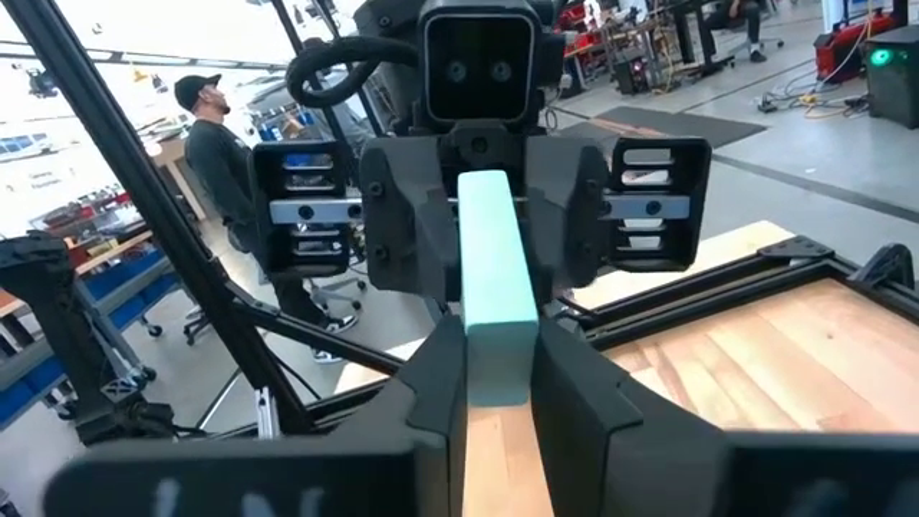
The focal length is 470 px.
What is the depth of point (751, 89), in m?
4.33
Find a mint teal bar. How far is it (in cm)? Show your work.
Position in the image: (498, 303)
Opposite edges: (463, 289), (530, 286)
Size in the image = sqrt((530 - 463)^2 + (289 - 286)^2) = 67 px
Actual size ≈ 1.5 cm
Depth = focal length * actual size / size in the image = 470 * 1.5 / 67 = 10.5 cm
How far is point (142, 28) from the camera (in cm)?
380.6
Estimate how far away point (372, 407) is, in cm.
6.3
